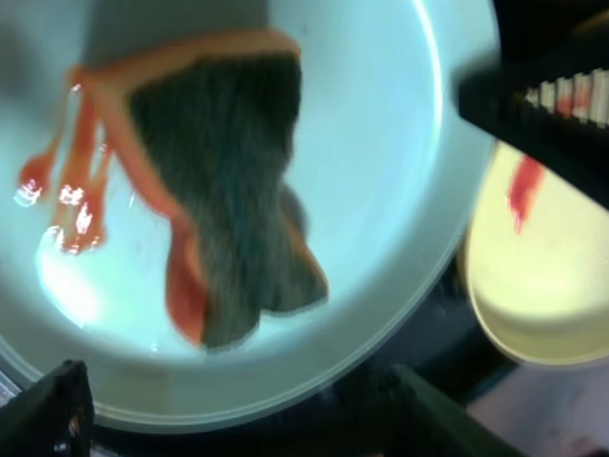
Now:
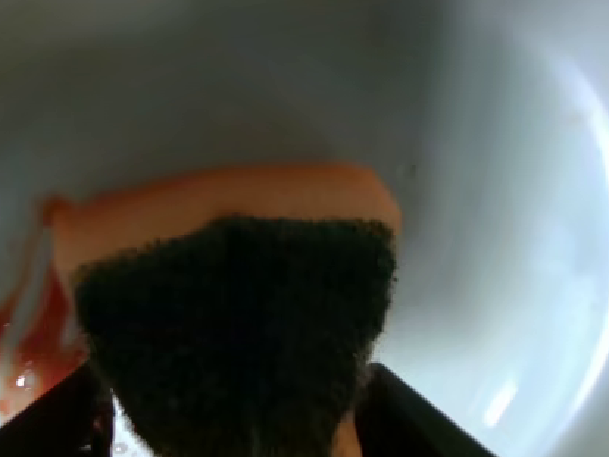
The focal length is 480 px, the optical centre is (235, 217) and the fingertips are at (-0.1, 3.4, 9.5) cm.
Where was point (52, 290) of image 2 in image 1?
[80, 134]
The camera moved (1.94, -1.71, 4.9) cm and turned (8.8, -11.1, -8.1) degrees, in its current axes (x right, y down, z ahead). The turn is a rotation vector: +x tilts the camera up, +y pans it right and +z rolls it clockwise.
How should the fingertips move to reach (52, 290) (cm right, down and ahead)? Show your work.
Same point in image 1: (80, 134)
Lens distortion: small
With the camera's turn undone = (80, 134) rotated by (-8.8, 11.1, 8.1) degrees = (187, 197)
Disparity in x = 187 - 52 = 135 px
Pixels from centre = 187 - 235 = -48 px
Depth = (focal length · move right - pixels from centre · move ahead) / disparity = (480 · 1.94 - (-48) · 4.9) / 135 = (931.2 - (-235.2)) / 135 = 1166.4 / 135 = 8.6 cm
Right of the camera = (x - centre x) · depth / focal length = (52 - 235) · 8.6 / 480 = -3.3 cm
Down from the camera = (y - centre y) · depth / focal length = (290 - 217) · 8.6 / 480 = 1.3 cm
From the fingertips = (right, down, depth) - fingertips = (-3.3, 1.3, 8.6) - (-0.1, 3.4, 9.5) = (-3.2, -2.1, -0.9) cm
Would closing now pinch that exact spot? no
